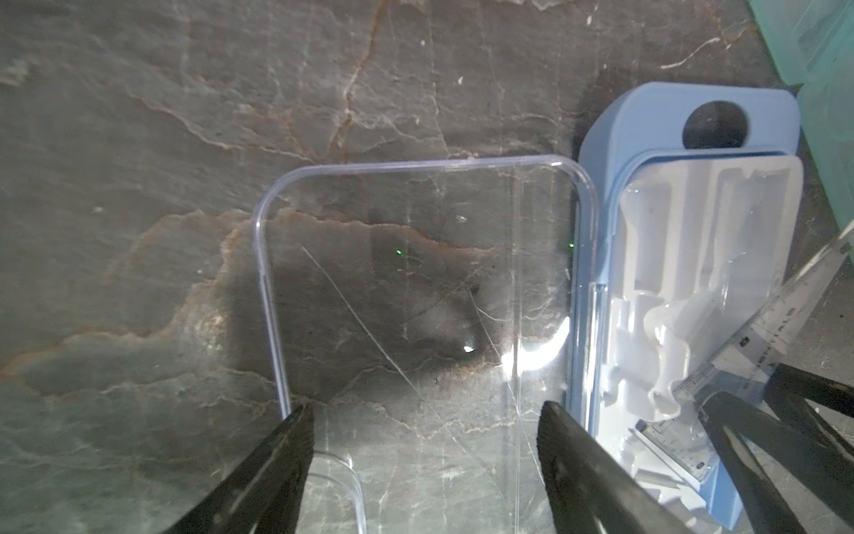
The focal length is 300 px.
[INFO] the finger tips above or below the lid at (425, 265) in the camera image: Below.
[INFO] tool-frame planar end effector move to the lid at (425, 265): Left by 0.0in, then up by 1.6in.
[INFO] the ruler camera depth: 5.0in.
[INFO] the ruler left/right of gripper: Right.
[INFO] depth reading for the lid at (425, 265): 3.9in.
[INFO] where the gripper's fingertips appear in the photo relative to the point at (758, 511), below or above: Above.
